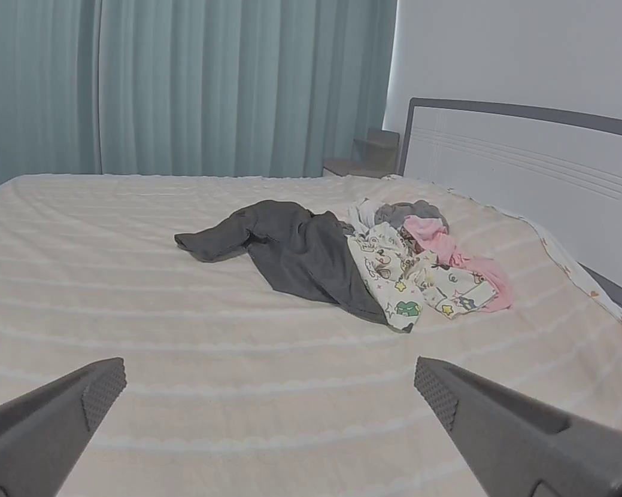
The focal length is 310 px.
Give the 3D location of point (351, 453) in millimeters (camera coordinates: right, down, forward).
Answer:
(50, 230, 319)

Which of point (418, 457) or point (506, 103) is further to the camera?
point (506, 103)

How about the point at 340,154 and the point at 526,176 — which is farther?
the point at 340,154

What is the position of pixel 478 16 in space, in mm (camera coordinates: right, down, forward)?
(751, -948, 1020)

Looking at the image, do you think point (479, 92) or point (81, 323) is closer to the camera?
point (81, 323)

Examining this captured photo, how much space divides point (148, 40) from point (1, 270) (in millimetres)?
1359

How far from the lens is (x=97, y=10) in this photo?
1.042m

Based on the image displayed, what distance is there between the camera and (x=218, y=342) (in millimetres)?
444

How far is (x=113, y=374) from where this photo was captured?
8.4 centimetres

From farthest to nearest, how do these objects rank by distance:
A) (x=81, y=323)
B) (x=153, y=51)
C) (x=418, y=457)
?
1. (x=153, y=51)
2. (x=81, y=323)
3. (x=418, y=457)

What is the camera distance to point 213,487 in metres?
0.258

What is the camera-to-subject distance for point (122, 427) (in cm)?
28.9

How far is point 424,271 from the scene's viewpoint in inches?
25.23

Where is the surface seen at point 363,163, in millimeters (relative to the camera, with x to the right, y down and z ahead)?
(334, -528, 1900)

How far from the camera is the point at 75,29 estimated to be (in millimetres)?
1043

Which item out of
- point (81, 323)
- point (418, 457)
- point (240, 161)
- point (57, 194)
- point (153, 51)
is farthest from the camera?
point (240, 161)

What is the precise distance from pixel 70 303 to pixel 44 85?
151.7 centimetres

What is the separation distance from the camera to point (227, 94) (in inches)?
58.11

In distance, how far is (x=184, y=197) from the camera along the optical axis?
1028 mm

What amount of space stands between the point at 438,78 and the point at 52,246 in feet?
5.477

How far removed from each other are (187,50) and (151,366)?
1555 mm

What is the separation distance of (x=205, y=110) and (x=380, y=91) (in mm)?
1070

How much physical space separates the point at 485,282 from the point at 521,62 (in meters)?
0.870
